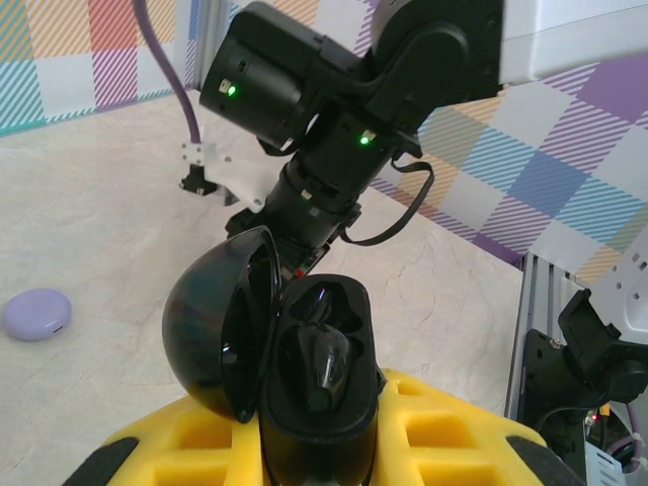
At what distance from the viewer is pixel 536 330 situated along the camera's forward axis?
1.773 feet

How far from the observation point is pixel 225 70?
226 mm

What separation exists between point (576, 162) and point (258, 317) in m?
0.698

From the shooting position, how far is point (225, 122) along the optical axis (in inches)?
29.04

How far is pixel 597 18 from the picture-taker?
0.650 feet

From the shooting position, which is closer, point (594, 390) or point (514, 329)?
point (594, 390)

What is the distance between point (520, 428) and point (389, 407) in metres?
0.021

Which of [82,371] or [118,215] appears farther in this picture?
[118,215]

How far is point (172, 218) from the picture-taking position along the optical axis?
19.85 inches

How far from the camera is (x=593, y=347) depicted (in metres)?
0.373

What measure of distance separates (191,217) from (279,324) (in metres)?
0.464

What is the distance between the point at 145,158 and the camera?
0.579 metres

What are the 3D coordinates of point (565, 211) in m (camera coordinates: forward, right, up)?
(0.659, 0.413, 0.056)

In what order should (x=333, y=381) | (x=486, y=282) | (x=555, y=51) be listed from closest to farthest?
(x=333, y=381), (x=555, y=51), (x=486, y=282)

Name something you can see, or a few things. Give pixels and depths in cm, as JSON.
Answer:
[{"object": "black charging case", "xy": [316, 405], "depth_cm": 6.2}]

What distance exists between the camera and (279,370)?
70 millimetres

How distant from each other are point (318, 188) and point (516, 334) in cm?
41.3

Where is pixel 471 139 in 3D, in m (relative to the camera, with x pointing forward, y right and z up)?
(0.676, 0.261, 0.180)
